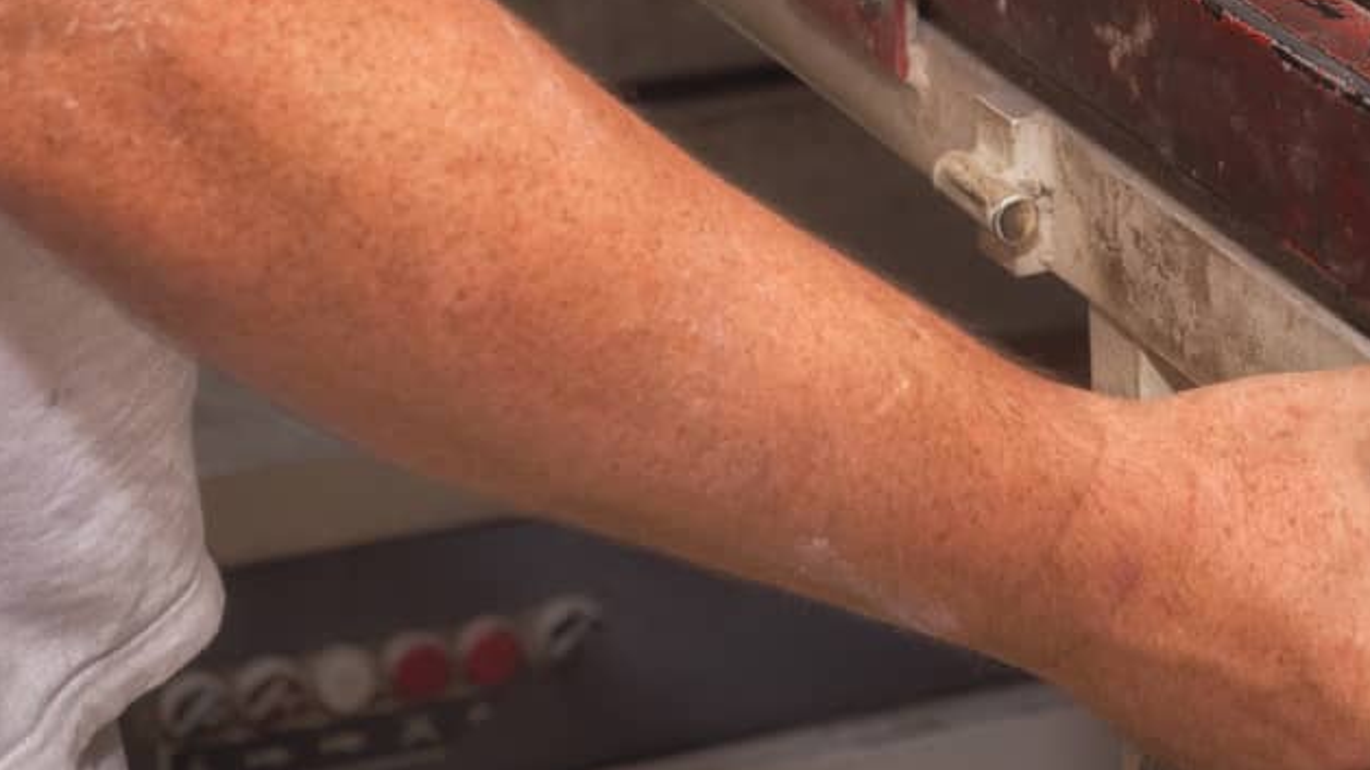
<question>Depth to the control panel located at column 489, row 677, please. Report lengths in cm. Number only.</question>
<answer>197.9</answer>
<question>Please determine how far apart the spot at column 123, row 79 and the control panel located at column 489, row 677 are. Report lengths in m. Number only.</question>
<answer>0.859</answer>
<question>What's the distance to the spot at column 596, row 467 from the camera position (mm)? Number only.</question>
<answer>1220</answer>
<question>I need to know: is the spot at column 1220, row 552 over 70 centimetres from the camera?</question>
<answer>yes</answer>
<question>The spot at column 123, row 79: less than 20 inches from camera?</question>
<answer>no</answer>
